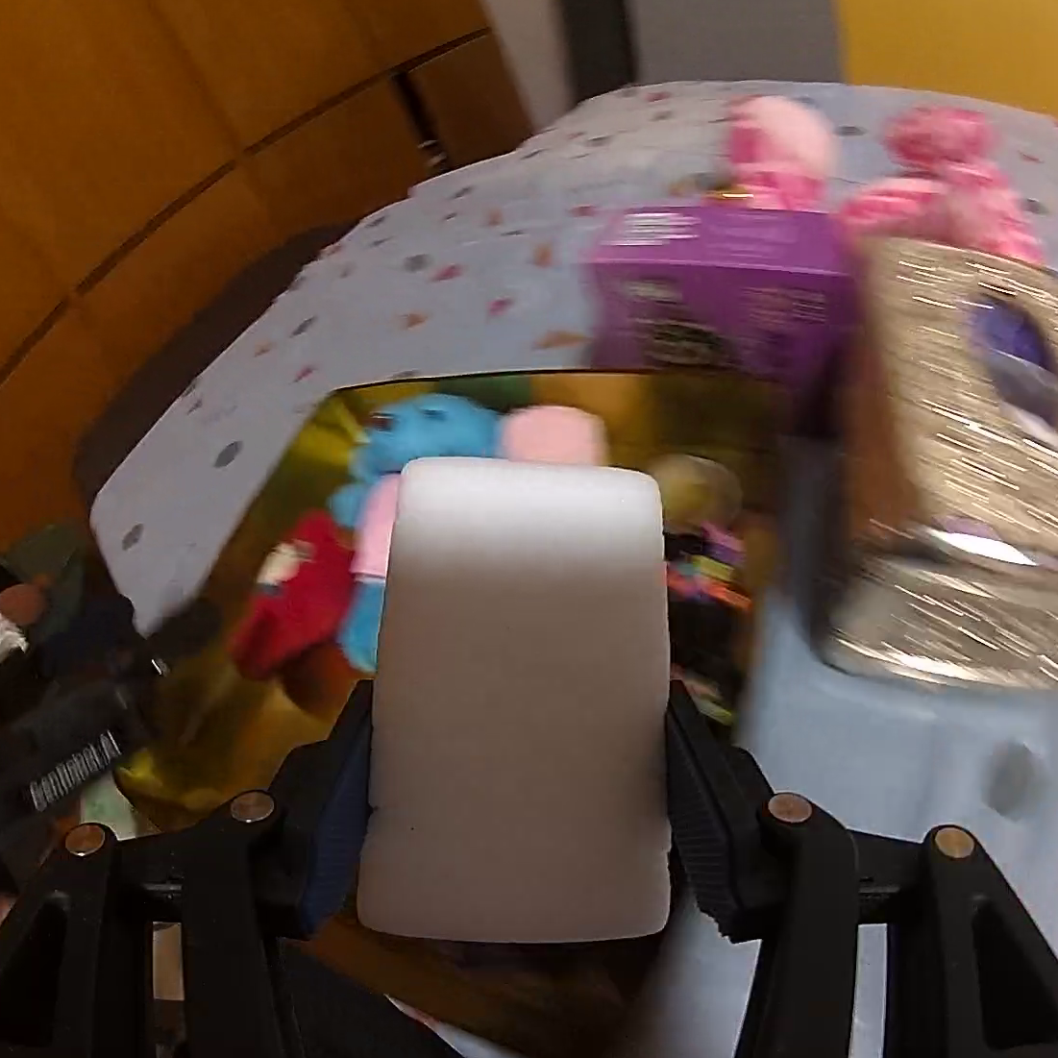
What's the length of the vector from the silver embossed box at (1003, 525) to the white sponge block at (523, 654), in centimetres? Tell me briefly.
Somewhere around 12.9 cm.

Find the true width of the white sponge block at (523, 654). Measure in centimetres. Tell me briefly.
About 5.4 cm, judging by the image.

